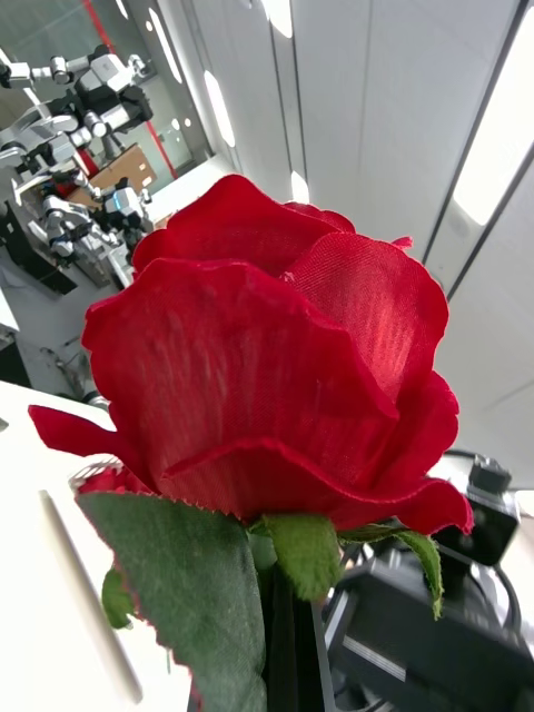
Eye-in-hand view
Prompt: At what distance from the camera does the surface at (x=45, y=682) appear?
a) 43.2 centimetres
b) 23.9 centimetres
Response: a)

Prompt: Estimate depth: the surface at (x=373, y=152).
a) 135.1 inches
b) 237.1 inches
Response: a)

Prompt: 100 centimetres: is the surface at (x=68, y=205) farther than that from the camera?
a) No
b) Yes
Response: b)

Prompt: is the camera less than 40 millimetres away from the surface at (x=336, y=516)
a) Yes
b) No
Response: b)

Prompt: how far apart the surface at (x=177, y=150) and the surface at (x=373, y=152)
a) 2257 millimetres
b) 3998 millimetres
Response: b)

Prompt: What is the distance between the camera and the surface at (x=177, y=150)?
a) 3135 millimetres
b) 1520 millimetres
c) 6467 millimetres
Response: c)

